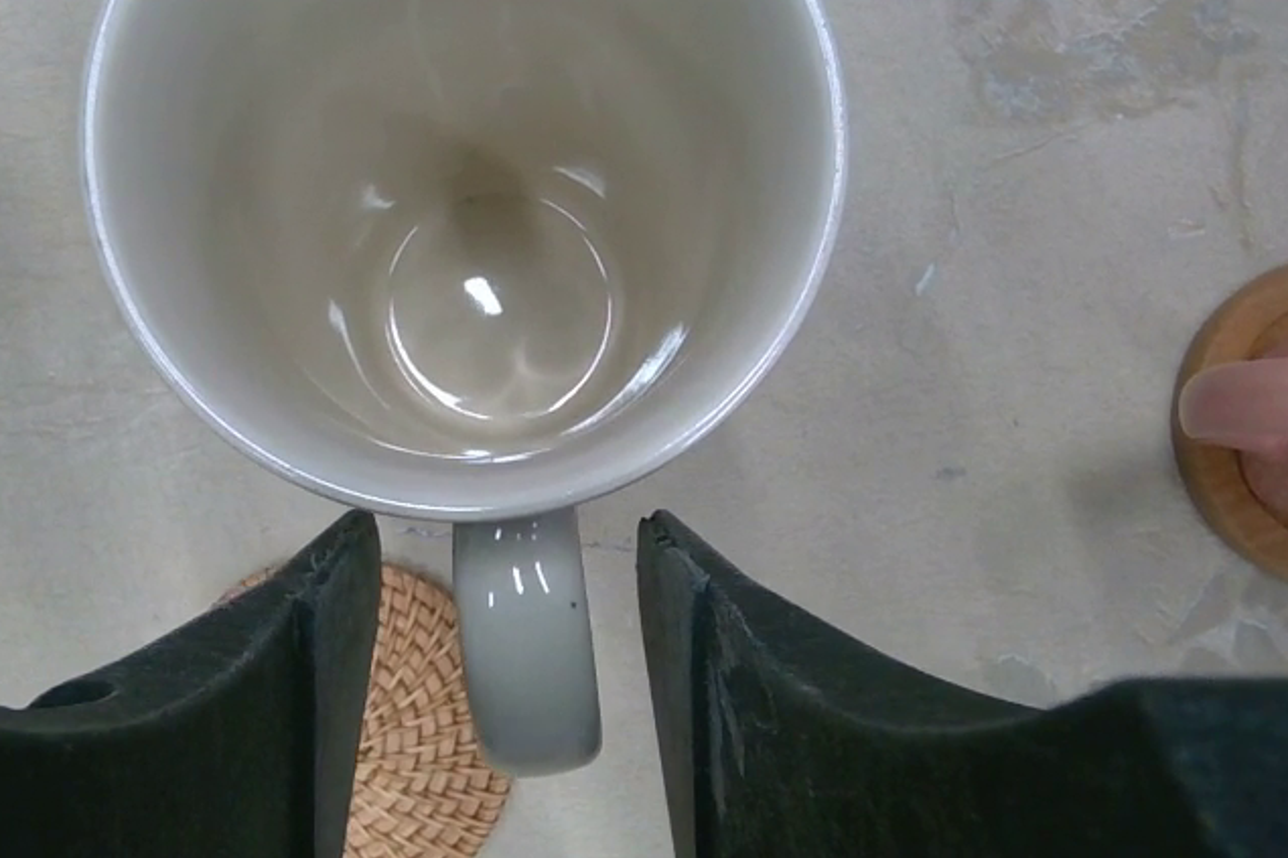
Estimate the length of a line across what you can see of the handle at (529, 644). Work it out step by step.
Actual size ≈ 1.8 cm
Edges: (462, 653), (591, 637)
Size in the image = √((591 − 462)² + (653 − 637)²) = 130 px
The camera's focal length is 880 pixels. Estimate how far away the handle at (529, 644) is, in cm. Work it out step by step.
Depth = focal length × actual size / size in the image = 880 × 1.8 / 130 = 12.2 cm
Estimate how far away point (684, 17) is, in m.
0.12
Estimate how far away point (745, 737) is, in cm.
7.9
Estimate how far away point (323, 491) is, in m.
0.10
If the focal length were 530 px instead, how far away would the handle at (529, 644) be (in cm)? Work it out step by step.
Depth = focal length × actual size / size in the image = 530 × 1.8 / 130 = 7.3 cm
